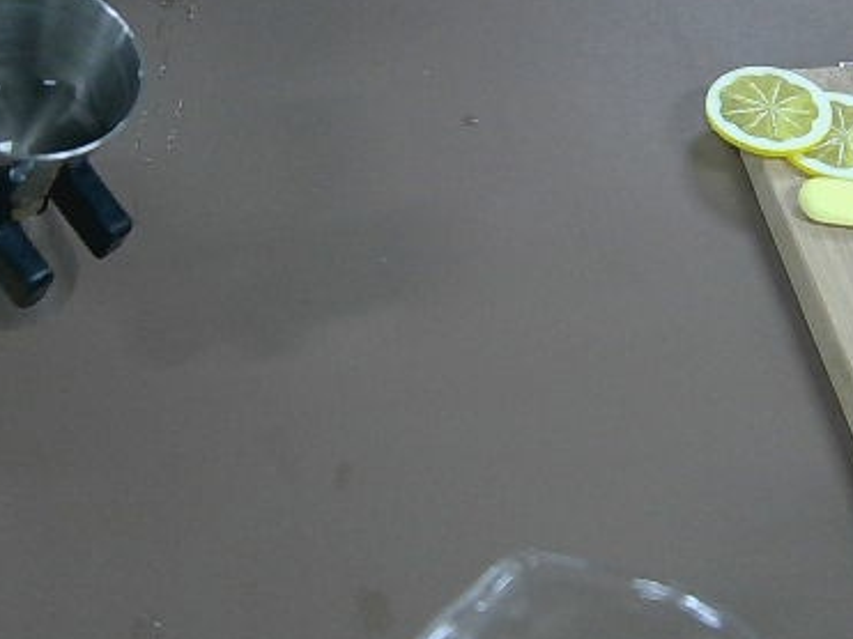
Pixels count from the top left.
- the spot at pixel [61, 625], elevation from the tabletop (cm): 0
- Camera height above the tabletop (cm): 38
